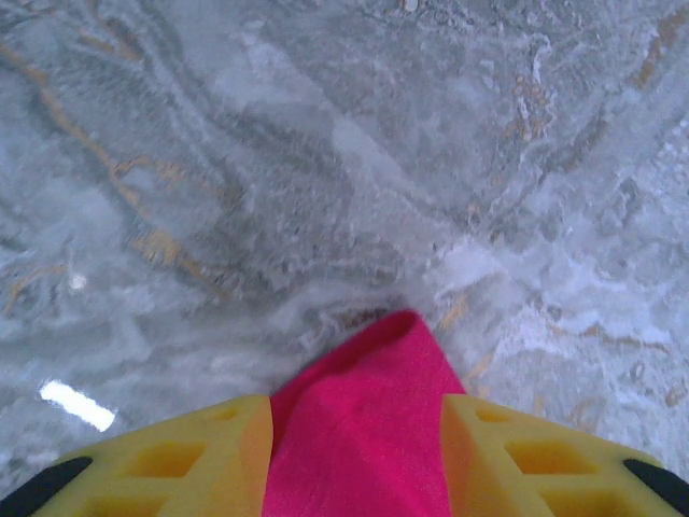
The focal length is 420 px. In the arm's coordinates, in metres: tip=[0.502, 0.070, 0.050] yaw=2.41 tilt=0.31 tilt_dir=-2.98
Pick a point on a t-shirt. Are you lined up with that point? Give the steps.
T-shirt: pixel (373, 365)
Spot straight below the gripper: (338, 367)
Gap right in the picture: about 0.010 m
Gap up in the picture: about -0.001 m
Picture right, in the arm's axes = (cos(yaw), sin(yaw)) = (cos(2.41), sin(2.41)) = (-0.744, 0.668)
Picture up, in the arm's axes = (-sin(yaw), cos(yaw)) = (-0.668, -0.744)
Move = gap right * picture right + gap up * picture up = 0.010 * (-0.744, 0.668) + (-0.001) * (-0.668, -0.744) = (-0.007, 0.007) m
Target = tip + move = (0.502, 0.070) + (-0.007, 0.007) = (0.495, 0.077) m
Length of the move = sqrt((-0.007)^2 + 0.007^2) = 0.010 m
Lined up (within 0.02 m)? 0.010 < 0.02, so yes
